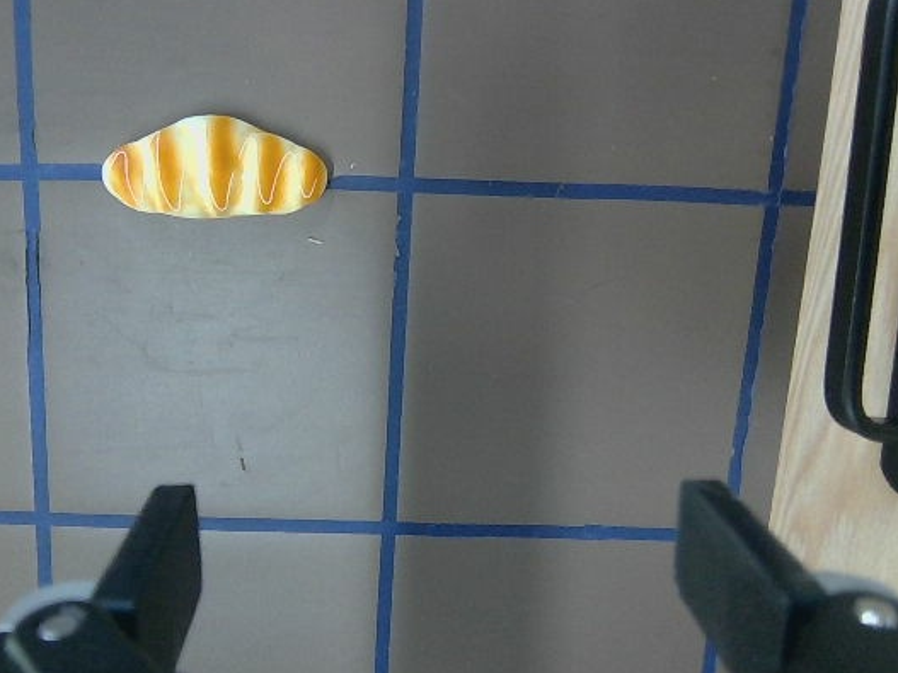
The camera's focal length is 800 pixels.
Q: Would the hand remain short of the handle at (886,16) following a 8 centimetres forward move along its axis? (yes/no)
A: yes
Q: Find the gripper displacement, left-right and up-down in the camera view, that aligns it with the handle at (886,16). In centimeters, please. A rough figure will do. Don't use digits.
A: right: eighteen centimetres, up: twelve centimetres
